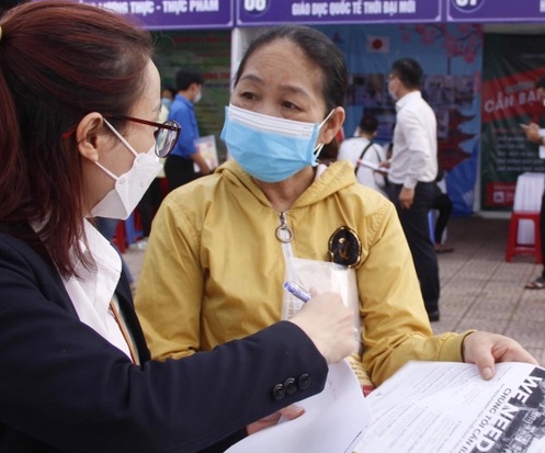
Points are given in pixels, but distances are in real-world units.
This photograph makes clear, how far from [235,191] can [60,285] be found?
2.32 feet

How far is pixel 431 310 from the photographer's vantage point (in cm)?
627

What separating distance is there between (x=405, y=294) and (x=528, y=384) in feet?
1.43

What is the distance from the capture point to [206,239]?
1777mm

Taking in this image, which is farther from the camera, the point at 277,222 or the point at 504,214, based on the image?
the point at 504,214

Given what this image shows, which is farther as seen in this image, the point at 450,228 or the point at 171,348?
the point at 450,228

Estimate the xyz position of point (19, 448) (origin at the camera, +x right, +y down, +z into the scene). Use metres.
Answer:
(-0.34, 0.29, 1.14)

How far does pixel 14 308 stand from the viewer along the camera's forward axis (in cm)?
106

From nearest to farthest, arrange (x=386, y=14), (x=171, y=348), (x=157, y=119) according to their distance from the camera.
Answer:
(x=157, y=119) → (x=171, y=348) → (x=386, y=14)

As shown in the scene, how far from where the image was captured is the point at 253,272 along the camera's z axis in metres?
1.78

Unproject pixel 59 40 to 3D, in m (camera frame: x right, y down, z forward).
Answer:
(-0.30, -0.26, 1.19)

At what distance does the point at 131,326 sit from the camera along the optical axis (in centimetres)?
152

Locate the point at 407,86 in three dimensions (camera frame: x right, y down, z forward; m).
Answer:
(1.06, -1.10, 6.67)

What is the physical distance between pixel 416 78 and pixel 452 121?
502cm

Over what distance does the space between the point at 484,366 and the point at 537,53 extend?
10460mm

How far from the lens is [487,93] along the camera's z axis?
1141cm

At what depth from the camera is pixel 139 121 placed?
131 cm

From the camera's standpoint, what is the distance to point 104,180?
132cm

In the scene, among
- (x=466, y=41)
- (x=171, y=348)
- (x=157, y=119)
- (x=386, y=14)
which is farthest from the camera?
(x=466, y=41)

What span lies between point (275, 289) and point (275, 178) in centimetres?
30

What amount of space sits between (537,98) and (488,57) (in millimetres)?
844

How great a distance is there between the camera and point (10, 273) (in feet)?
3.64
